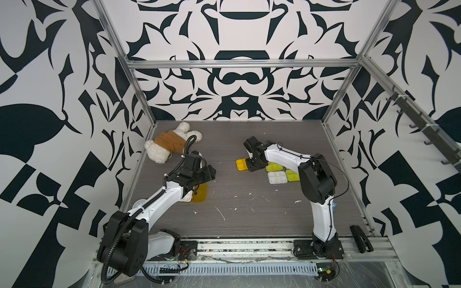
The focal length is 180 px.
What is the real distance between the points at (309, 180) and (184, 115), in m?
0.942
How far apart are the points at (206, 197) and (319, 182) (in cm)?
54.7
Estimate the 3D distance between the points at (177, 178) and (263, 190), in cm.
47.5
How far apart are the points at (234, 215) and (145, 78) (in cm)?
88.0
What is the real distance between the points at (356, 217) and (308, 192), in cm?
53.8
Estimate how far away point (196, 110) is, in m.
1.206
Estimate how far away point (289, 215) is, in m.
0.853
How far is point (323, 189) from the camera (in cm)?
54.5
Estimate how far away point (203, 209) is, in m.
0.869
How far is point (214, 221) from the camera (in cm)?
83.8
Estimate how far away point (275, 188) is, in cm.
93.5
